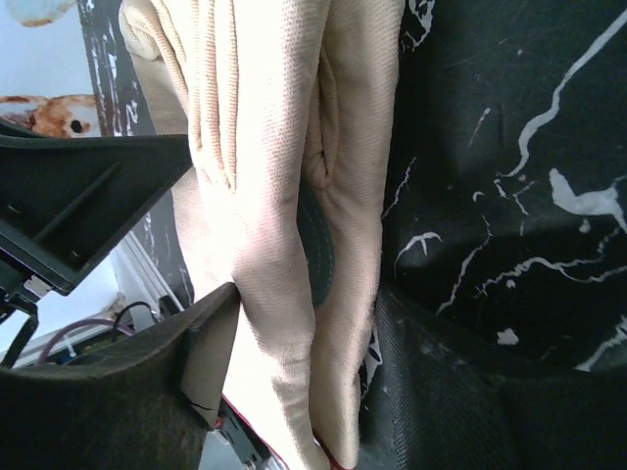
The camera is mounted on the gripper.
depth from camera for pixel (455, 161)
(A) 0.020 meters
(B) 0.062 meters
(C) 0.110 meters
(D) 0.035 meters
C
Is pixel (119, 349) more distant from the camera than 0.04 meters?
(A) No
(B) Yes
B
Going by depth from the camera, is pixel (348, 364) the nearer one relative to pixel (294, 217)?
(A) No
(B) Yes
A
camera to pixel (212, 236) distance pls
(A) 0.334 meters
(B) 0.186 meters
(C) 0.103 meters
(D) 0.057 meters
B
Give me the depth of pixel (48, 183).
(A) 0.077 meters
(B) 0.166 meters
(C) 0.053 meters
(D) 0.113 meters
B
